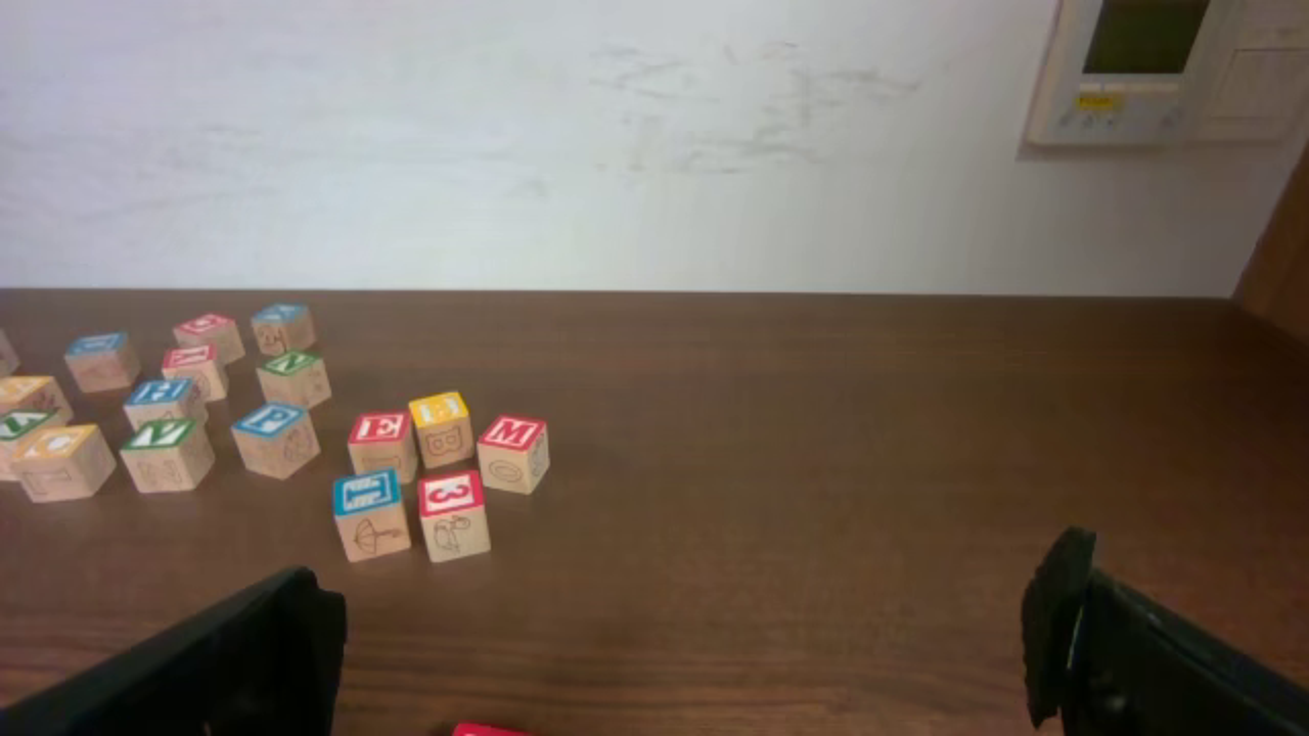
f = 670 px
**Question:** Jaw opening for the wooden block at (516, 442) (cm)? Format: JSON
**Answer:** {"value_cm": 3.7}

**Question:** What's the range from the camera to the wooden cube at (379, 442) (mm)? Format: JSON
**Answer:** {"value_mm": 368}

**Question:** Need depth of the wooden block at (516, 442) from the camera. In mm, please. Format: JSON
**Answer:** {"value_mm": 367}

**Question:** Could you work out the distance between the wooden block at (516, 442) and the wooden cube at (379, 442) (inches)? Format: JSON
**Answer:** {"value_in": 3.0}

